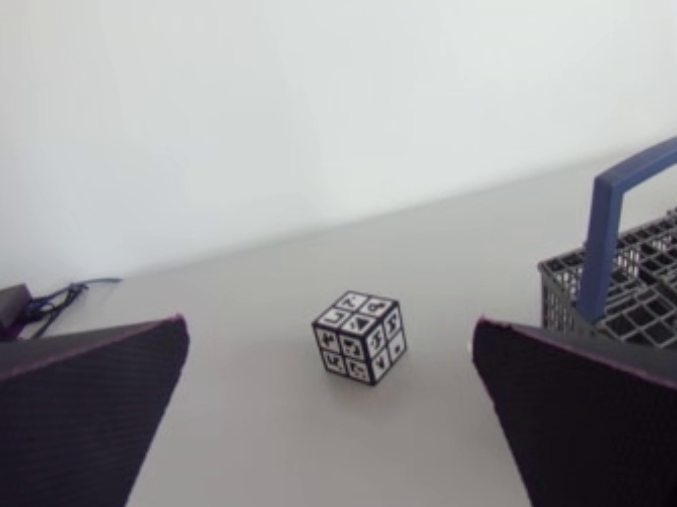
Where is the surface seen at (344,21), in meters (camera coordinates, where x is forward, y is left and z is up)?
(0.640, -0.010, 0.356)

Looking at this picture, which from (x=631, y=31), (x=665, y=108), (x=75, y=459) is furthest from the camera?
(x=665, y=108)

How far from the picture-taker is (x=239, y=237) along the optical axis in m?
0.768

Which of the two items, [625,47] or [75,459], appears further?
[625,47]

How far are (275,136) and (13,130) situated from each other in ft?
1.552

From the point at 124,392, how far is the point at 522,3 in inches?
32.02

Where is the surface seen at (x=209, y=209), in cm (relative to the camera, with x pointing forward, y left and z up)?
(74.1, 21.6, 7.2)

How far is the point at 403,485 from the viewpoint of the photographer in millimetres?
310

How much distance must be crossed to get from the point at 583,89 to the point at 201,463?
2.764 ft

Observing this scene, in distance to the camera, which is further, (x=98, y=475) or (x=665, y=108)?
(x=665, y=108)

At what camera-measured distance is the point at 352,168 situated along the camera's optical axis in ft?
2.439

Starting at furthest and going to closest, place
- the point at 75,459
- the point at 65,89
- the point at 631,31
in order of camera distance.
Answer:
the point at 631,31
the point at 65,89
the point at 75,459

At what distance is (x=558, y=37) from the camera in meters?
0.686

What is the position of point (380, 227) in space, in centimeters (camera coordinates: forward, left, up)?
(73.2, -6.8, 4.2)

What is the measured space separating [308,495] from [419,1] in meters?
0.683

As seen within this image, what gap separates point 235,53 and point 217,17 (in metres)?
0.065

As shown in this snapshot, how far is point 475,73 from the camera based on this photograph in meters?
0.700

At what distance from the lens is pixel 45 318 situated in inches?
26.00

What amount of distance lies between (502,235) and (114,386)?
60.3 cm

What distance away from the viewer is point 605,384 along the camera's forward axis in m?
0.064

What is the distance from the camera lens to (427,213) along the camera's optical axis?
738 mm

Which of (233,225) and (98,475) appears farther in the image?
(233,225)

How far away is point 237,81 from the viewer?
2.162 feet
